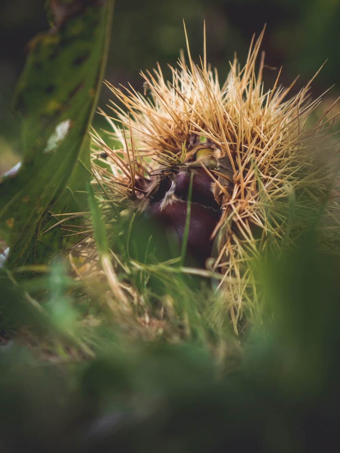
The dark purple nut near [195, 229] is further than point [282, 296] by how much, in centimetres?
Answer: 5.5
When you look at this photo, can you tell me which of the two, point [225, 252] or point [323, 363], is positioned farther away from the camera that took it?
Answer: point [225, 252]
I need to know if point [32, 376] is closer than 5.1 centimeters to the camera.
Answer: no
